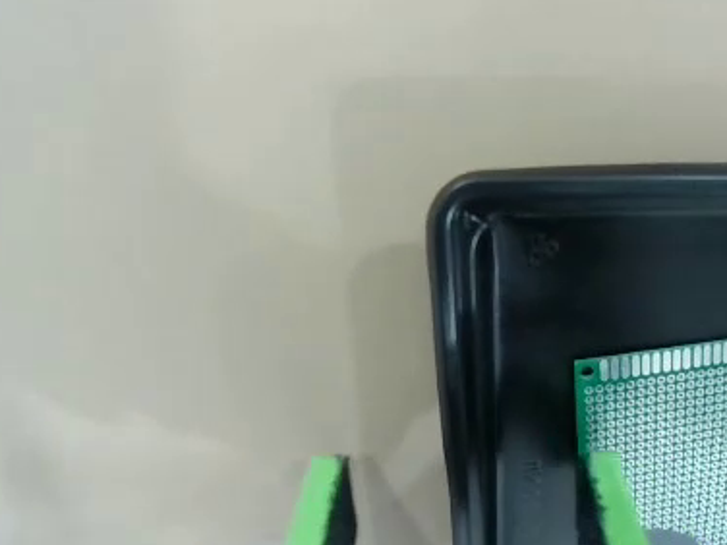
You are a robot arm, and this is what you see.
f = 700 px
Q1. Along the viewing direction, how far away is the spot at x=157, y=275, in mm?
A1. Roughly 156 mm from the viewpoint.

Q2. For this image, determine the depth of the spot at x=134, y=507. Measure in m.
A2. Looks like 0.181 m.

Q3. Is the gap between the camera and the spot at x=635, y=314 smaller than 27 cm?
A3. Yes

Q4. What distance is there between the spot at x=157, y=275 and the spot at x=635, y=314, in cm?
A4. They're about 10.9 cm apart.

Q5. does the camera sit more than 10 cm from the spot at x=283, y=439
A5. Yes

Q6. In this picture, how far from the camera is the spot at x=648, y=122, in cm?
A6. That's 13.4 cm.

